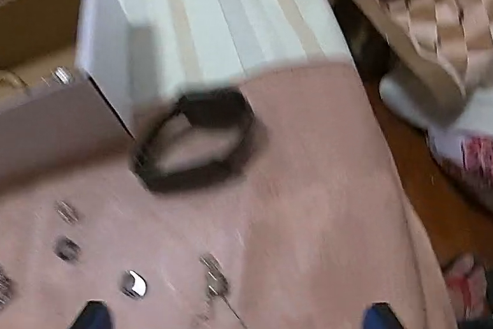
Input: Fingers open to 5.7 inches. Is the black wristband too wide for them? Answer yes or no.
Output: No
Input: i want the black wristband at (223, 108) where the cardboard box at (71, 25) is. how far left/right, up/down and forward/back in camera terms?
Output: Left: 5 inches; up: 3 inches; forward: 2 inches
